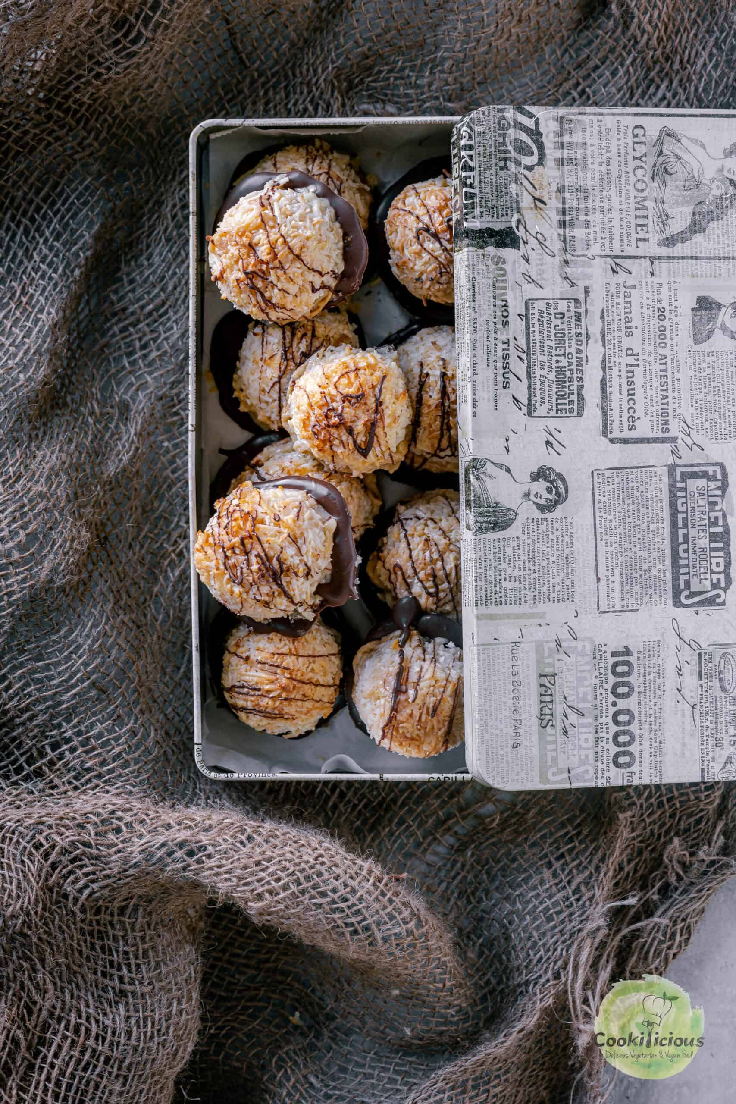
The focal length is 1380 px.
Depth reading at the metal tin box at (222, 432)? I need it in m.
0.481 m
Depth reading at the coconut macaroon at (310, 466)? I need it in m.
0.455 m
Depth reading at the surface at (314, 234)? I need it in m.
0.436 m
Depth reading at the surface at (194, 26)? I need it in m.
0.476 m
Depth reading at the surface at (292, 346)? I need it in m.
0.460 m
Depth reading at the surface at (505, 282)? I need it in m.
0.432 m
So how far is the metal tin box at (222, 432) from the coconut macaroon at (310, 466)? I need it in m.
0.044 m
